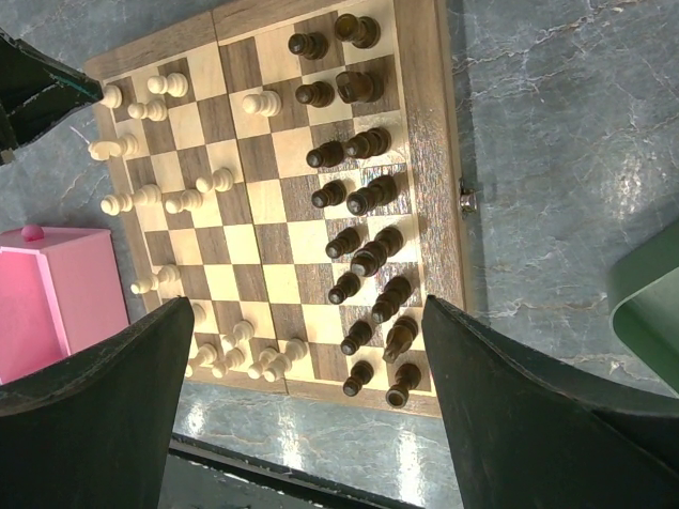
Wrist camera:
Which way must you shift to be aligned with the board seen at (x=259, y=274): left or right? Left.
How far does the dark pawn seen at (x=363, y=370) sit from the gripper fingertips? Approx. 0.188 metres.
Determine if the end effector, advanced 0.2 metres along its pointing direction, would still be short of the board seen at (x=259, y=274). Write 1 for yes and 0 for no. 0
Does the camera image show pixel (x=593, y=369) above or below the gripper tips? Below.
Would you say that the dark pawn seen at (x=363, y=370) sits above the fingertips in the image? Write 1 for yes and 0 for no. 0.
